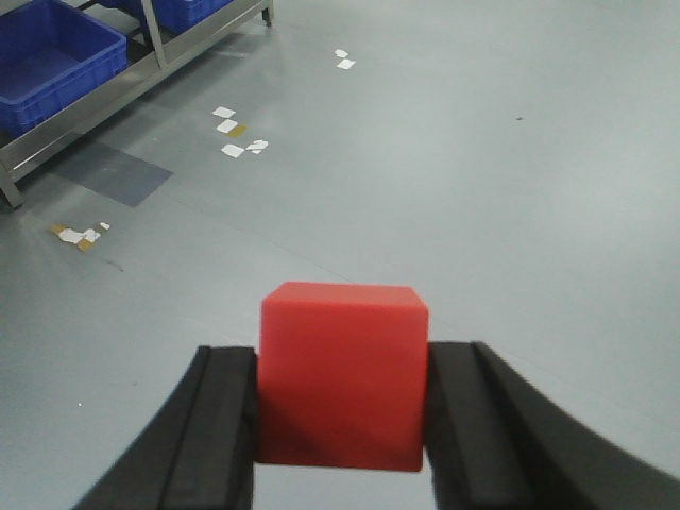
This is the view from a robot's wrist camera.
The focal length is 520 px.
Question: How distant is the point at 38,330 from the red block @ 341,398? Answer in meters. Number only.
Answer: 1.33

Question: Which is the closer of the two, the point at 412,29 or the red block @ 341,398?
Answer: red block @ 341,398

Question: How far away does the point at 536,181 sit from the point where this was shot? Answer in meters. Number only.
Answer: 1.58

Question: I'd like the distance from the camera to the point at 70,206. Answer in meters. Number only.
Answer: 1.53

